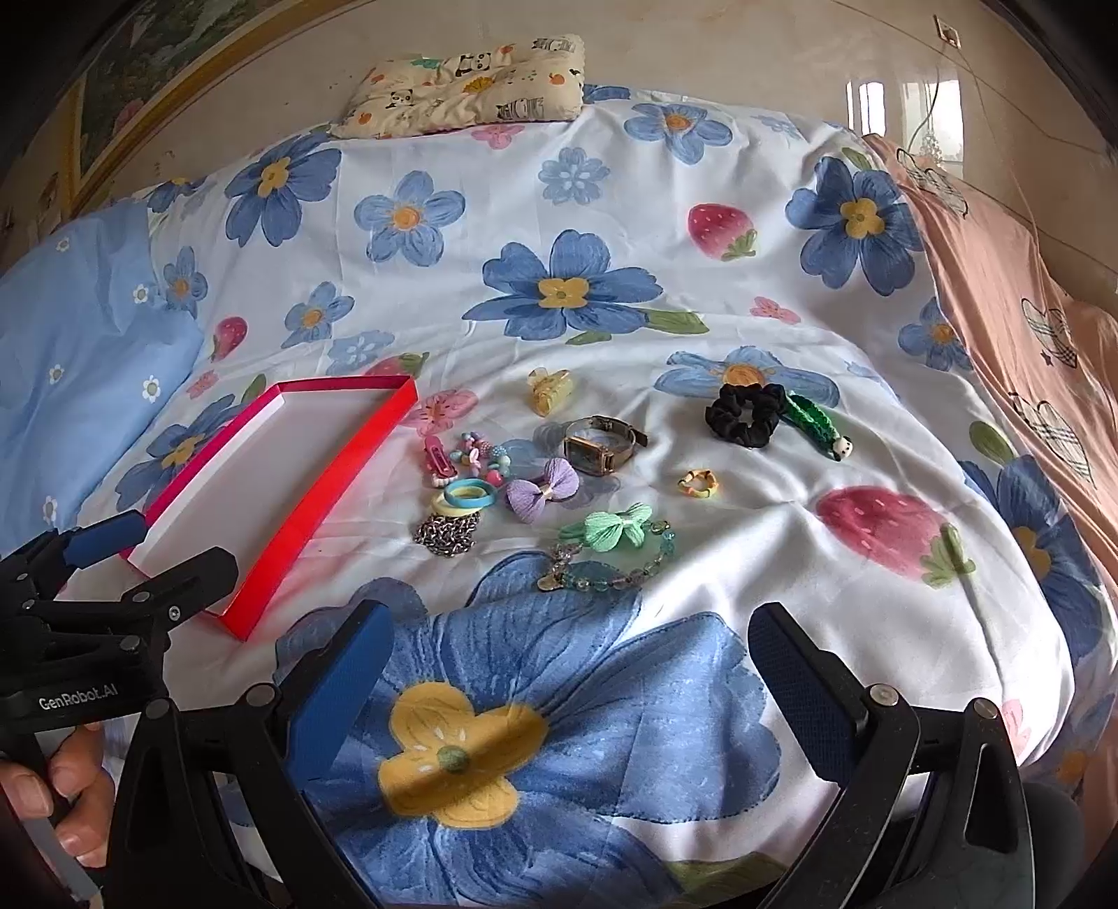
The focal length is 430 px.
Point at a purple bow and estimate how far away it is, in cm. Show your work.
Position in the image: (543, 491)
Opposite edges: (510, 508), (574, 469)
Span in pixels = √((574 - 510)² + (508 - 469)²) = 75 px
Physical span ≈ 4.9 cm
Depth = focal length × physical span / span in pixels = 430 × 4.9 / 75 = 28.1 cm
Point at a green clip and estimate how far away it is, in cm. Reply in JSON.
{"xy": [819, 424], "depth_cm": 31.1}
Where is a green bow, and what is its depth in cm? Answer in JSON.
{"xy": [616, 529], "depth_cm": 23.0}
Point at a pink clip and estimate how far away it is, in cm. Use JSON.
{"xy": [438, 456], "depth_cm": 33.6}
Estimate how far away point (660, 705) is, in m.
0.16
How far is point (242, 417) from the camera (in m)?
0.38
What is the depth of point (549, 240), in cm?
60.2
